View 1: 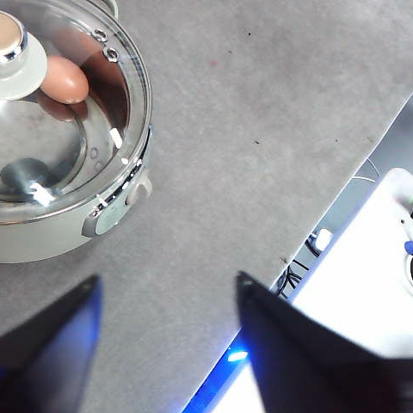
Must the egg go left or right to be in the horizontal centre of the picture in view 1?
right

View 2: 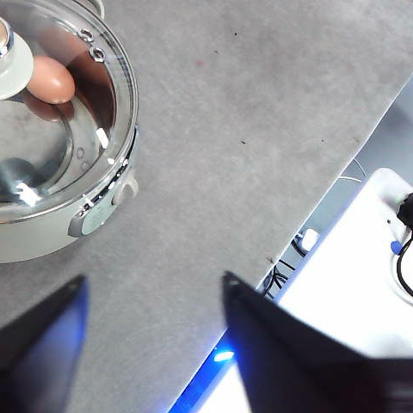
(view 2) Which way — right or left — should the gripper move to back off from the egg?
right

